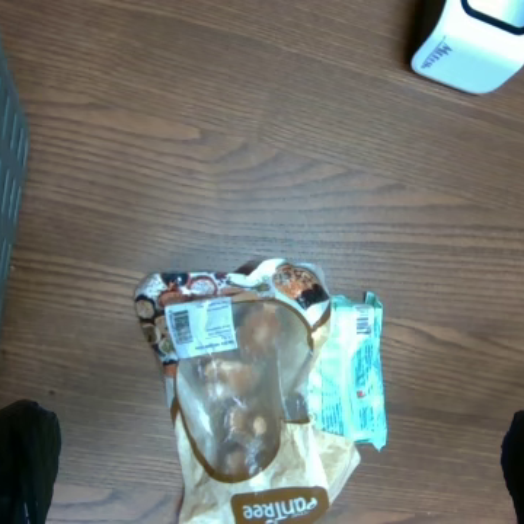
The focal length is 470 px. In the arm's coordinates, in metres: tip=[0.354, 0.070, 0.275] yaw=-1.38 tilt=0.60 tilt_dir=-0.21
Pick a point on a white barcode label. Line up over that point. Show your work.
White barcode label: at (198, 320)
Spot straight below the gripper: (183, 341)
Gap right in the image ≈ 0.010 m
Gap up in the image ≈ 0.014 m
Image right, in the arm's axes = (cos(yaw), sin(yaw)) = (cos(-1.38), sin(-1.38)) = (0.190, -0.982)
Image up, in the arm's axes = (-sin(yaw), cos(yaw)) = (0.982, 0.190)
Move = gap right · image right + gap up · image up = 0.010 · (0.190, -0.982) + 0.014 · (0.982, 0.190) = (0.016, -0.007) m
Goal = tip + move = (0.354, 0.070) + (0.016, -0.007) = (0.370, 0.063) m
Distance to move = √(0.016² + (-0.007)²) = 0.017 m
Lined up before moving (within 0.02 m)? 0.017 < 0.02, so yes
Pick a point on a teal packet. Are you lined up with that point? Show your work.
Teal packet: at (344, 384)
Spot straight below the gripper: (183, 341)
Gap right in the image ≈ 0.126 m
Gap up in the image ≈ -0.035 m
Image right, in the arm's axes = (cos(yaw), sin(yaw)) = (cos(-1.38), sin(-1.38)) = (0.190, -0.982)
Image up, in the arm's axes = (-sin(yaw), cos(yaw)) = (0.982, 0.190)
Move = gap right · image right + gap up · image up = 0.126 · (0.190, -0.982) + (-0.035) · (0.982, 0.190) = (-0.010, -0.130) m
Goal = tip + move = (0.354, 0.070) + (-0.010, -0.130) = (0.344, -0.060) m
Distance to move = √((-0.010)² + (-0.130)²) = 0.130 m
Lined up (within 0.02 m)? 0.130 ≥ 0.02, so no
